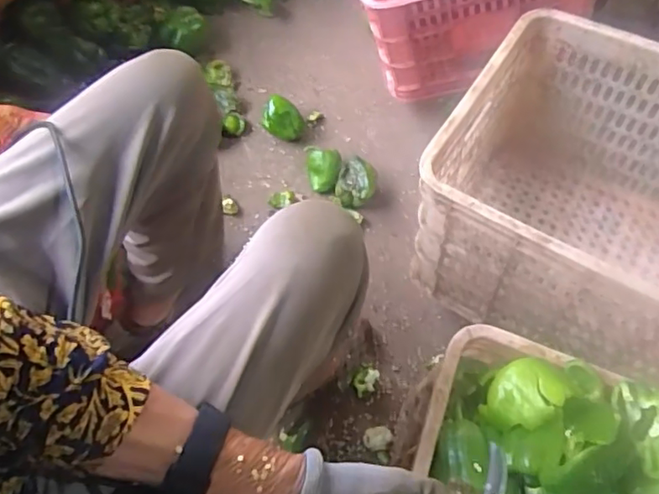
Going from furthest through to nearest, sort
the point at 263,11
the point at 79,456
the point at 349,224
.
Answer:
the point at 263,11
the point at 349,224
the point at 79,456

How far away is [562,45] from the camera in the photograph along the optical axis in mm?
832

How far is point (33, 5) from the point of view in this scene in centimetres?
104.4

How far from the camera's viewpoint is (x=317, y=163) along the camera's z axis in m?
1.044

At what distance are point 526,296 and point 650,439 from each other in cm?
21.5

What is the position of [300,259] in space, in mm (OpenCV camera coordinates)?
(-23, 9, 448)

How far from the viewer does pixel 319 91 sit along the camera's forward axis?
1174 millimetres

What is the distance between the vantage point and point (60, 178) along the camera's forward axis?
0.499 m

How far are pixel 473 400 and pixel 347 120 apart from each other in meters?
0.698

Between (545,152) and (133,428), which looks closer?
(133,428)

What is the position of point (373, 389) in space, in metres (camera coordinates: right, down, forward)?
(0.068, 0.220, 0.903)

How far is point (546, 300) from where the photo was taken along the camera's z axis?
72.0 centimetres

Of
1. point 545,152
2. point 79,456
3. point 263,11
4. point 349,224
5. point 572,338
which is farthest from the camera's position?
point 263,11

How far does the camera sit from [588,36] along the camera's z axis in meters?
0.802

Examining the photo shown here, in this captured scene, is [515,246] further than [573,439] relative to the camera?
Yes

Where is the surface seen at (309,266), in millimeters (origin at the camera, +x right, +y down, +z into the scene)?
(-15, 14, 449)

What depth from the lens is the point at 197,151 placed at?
58.2 cm

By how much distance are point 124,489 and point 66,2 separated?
100.4 cm

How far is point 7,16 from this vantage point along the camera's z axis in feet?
3.434

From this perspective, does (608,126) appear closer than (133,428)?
No

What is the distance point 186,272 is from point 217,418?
466 millimetres

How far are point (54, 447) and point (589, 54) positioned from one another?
2.711 ft

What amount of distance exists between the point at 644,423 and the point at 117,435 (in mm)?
512
